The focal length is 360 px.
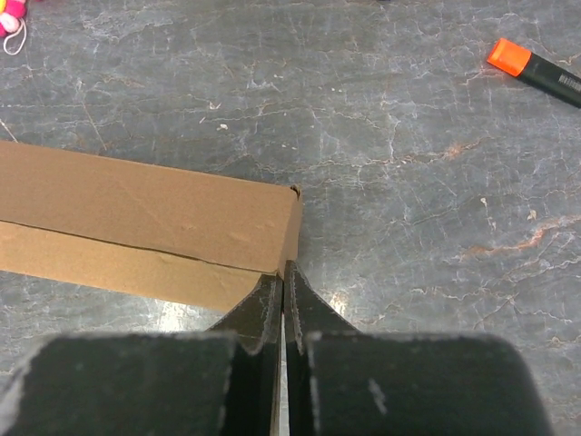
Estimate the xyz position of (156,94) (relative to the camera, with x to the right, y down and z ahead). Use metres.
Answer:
(-0.137, -0.128, 0.365)

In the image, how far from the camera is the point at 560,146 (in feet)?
1.137

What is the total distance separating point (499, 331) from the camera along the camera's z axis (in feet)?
1.076

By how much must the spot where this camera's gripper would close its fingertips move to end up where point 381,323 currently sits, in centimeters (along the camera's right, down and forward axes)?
(8.9, 7.8, 18.3)

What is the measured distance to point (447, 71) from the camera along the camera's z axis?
359 millimetres

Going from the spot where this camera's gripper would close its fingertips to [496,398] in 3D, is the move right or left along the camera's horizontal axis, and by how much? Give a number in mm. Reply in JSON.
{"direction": "right", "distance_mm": 20}

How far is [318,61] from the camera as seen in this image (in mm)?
364

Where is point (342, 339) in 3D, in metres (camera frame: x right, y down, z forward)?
(0.005, 0.012, 0.034)

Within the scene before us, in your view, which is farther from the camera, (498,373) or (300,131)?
(300,131)

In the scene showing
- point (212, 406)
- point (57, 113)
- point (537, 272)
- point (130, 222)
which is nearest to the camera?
point (212, 406)

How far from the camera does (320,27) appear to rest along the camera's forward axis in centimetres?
36.8

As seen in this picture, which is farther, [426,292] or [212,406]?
[426,292]

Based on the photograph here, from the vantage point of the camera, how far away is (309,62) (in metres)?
0.364

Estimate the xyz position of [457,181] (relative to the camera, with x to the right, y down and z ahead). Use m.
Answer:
(0.165, -0.037, 0.345)

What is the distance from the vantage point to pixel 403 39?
36.4 centimetres

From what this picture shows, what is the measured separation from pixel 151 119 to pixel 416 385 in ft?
1.254

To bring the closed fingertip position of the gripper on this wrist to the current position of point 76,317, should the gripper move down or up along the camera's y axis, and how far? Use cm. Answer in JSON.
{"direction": "down", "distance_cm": 7.5}

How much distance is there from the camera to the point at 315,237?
343 mm

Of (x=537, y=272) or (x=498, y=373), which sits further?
(x=537, y=272)

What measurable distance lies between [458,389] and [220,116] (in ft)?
1.182

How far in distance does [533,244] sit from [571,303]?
0.063m

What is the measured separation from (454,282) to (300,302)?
284 millimetres

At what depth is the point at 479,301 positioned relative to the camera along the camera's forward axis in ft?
1.088

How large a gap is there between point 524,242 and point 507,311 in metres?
0.068

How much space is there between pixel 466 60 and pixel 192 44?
0.929ft

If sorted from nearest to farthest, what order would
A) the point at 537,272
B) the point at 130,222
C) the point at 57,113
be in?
1. the point at 130,222
2. the point at 537,272
3. the point at 57,113

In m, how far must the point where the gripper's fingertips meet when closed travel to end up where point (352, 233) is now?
0.204
